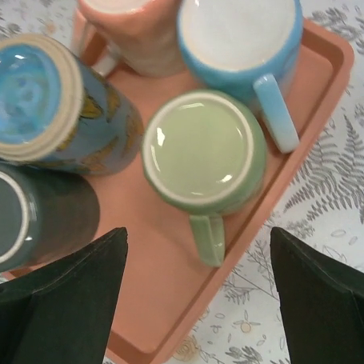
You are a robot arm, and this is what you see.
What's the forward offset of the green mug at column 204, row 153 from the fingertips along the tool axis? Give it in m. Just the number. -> 0.066
